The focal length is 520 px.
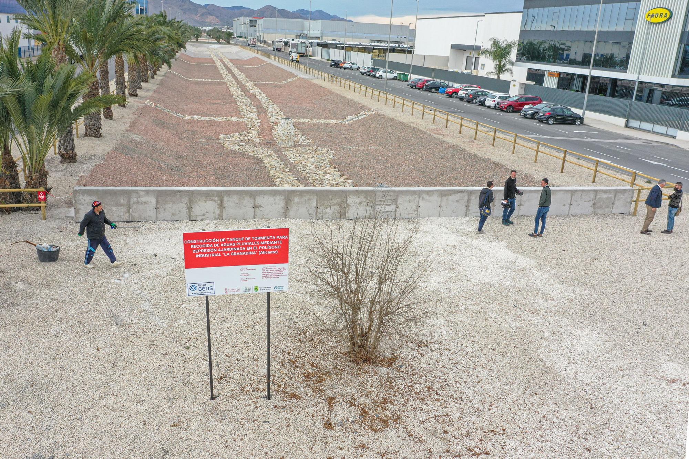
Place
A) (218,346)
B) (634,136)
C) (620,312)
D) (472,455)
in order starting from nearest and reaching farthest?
(472,455)
(218,346)
(620,312)
(634,136)

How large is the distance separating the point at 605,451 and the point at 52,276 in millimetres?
9916

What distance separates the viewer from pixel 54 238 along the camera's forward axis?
12195 millimetres

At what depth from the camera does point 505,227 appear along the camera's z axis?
1488 centimetres

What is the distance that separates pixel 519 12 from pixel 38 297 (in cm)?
6580

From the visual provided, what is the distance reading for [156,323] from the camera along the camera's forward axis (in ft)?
29.3

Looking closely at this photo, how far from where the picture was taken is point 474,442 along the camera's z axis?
21.6ft

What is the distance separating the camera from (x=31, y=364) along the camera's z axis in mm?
7598

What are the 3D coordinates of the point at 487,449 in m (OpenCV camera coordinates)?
(1.76, 2.72, 6.48)

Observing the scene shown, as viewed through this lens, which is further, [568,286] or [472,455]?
[568,286]

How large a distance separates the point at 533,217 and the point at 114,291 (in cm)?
1194

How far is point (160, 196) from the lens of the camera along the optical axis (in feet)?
44.7

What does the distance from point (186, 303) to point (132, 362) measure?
1.96 meters

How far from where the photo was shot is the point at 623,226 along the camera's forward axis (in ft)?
50.9

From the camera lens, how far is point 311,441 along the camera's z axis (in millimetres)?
6469

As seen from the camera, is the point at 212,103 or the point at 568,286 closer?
the point at 568,286

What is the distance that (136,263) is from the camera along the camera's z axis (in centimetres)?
1113

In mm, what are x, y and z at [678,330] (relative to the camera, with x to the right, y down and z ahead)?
(6002, 1822, 9438)

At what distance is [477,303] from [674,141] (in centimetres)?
3092

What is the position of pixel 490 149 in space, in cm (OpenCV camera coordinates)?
(704, -383, 2525)

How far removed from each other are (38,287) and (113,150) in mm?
12012

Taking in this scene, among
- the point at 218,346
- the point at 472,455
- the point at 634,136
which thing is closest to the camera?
the point at 472,455

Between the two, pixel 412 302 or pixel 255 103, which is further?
pixel 255 103
